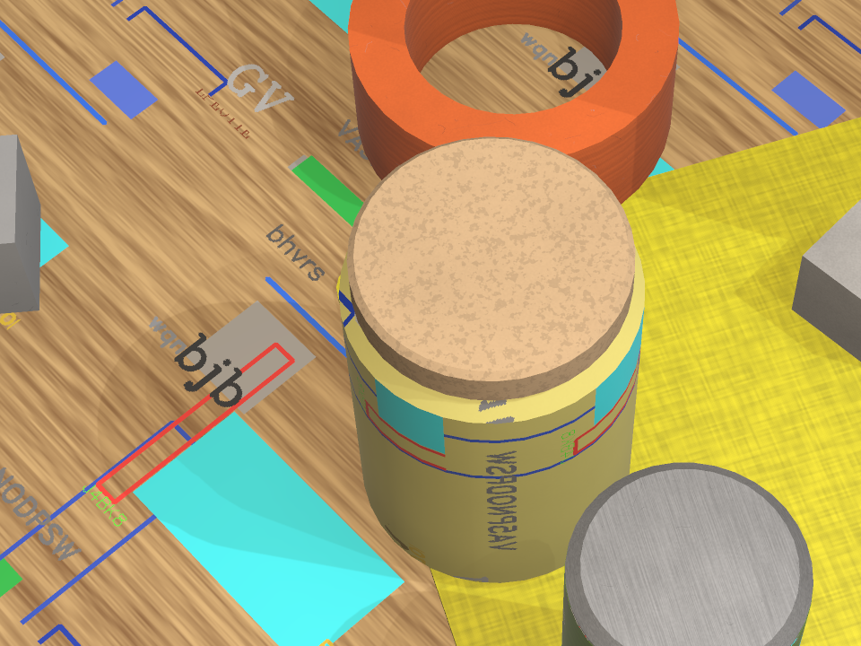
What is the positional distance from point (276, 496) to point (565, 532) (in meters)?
0.105

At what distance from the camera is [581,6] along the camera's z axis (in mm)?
819

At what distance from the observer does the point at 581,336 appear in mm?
618

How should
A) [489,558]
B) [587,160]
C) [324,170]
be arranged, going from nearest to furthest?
[489,558]
[587,160]
[324,170]

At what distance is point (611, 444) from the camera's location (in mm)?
676

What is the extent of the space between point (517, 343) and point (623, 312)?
0.109 ft

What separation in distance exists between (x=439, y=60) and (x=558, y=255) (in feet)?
0.735

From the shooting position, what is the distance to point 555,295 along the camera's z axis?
0.625 metres

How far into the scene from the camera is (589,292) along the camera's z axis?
0.625 m

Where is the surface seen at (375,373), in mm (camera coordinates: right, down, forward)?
(-16, 14, 637)

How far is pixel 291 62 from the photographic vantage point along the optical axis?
84.1cm

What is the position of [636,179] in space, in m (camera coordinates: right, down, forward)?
(0.073, -0.051, 0.797)

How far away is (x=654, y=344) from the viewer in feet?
2.531

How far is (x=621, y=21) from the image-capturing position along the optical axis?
2.570ft

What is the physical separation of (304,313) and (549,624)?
0.474ft

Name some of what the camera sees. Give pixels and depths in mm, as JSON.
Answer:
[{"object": "jar", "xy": [491, 353], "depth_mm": 617}]

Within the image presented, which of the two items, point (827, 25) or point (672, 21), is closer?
point (672, 21)

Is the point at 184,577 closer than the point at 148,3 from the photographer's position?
Yes
